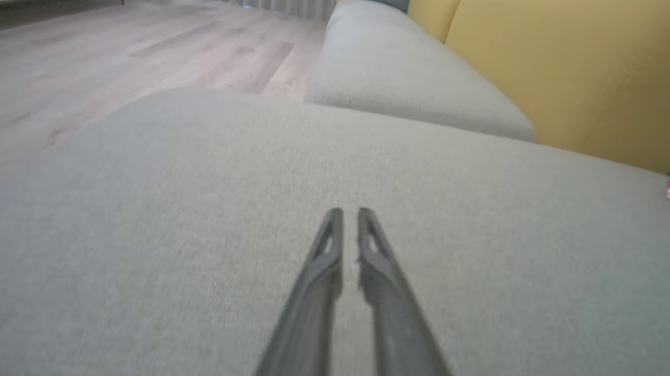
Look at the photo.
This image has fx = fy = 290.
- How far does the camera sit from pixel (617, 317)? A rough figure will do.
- Around 20 centimeters.
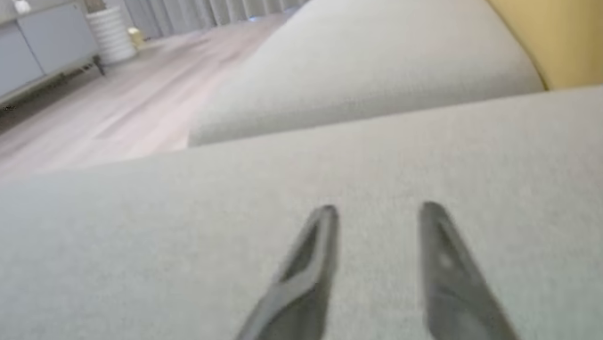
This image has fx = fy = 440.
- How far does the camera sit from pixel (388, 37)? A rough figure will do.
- Around 73 centimeters.
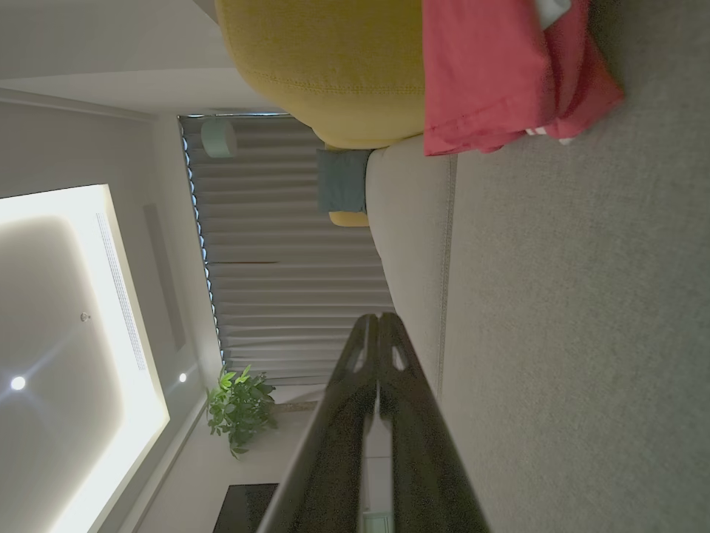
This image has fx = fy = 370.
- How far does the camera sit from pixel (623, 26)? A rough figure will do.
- Around 14 centimeters.
